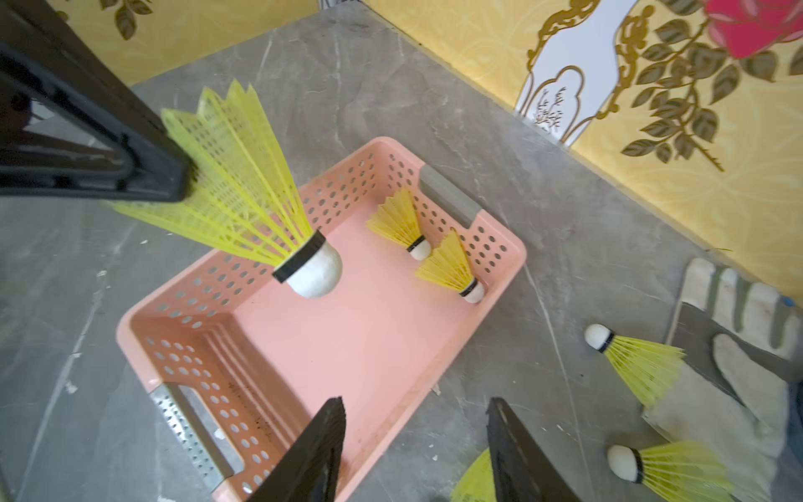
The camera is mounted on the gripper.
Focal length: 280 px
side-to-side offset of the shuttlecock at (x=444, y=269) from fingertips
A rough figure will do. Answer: Should be 4cm to the right.
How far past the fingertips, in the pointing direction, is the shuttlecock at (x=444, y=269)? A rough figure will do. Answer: Still 22cm.
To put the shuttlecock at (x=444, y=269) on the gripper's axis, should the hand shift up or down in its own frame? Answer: It's down.
